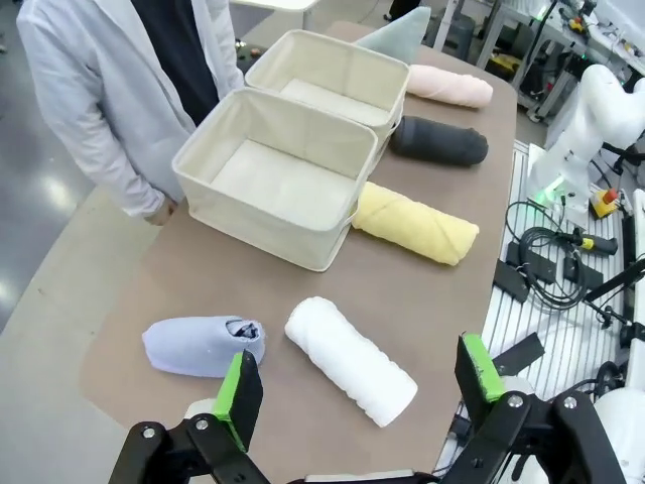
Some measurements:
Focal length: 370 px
### From where the camera stands, is the spot at (346, 187) or the spot at (248, 317) closer?
spot at (248, 317)

### Say which is more distant from the camera: the spot at (341, 419) or the spot at (131, 457).
spot at (341, 419)

### please estimate depth for the spot at (28, 149)
(Unit: millimeters) Number only.
1767

### The spot at (315, 365) and the spot at (407, 148): which is further from the camera?
spot at (407, 148)

